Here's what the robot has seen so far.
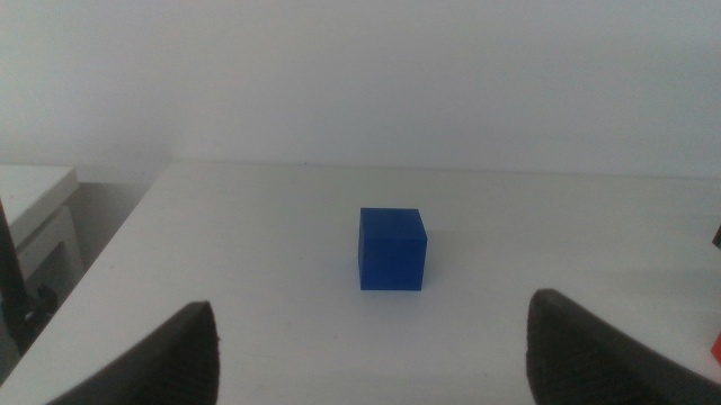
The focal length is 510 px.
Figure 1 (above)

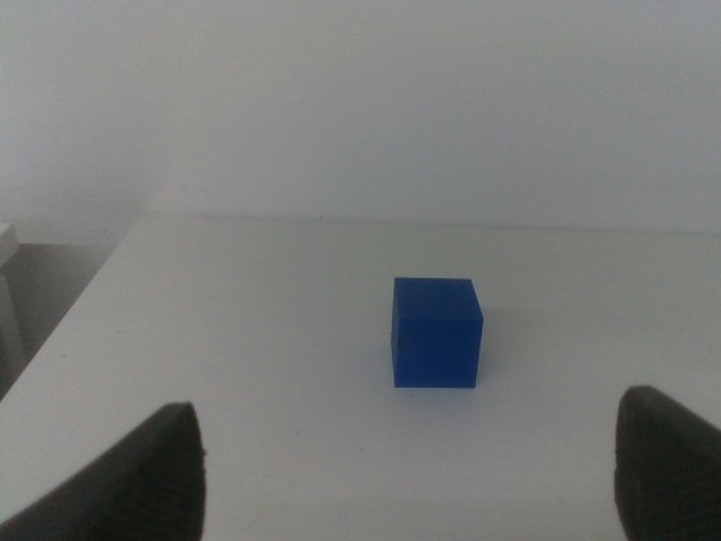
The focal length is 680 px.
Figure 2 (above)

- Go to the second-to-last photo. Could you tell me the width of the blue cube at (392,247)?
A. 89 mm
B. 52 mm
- B
